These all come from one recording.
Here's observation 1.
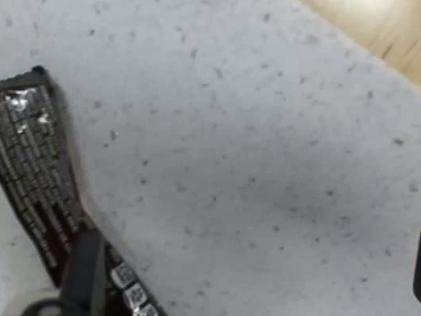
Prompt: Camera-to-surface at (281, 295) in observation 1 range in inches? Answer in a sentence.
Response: Its depth is about 8.2 inches.

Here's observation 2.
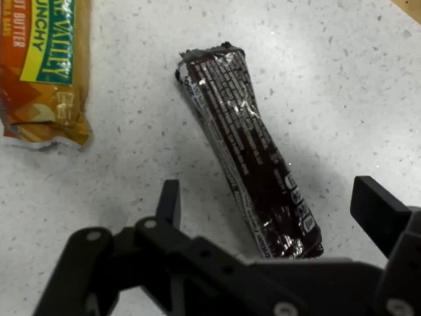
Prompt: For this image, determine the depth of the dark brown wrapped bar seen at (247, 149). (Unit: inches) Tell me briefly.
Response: 6.0 inches from the camera.

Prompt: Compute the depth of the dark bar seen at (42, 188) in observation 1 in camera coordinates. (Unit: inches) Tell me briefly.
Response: 7.2 inches or so.

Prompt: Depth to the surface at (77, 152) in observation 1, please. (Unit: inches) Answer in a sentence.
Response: The surface at (77, 152) in observation 1 sits about 8.3 inches away.

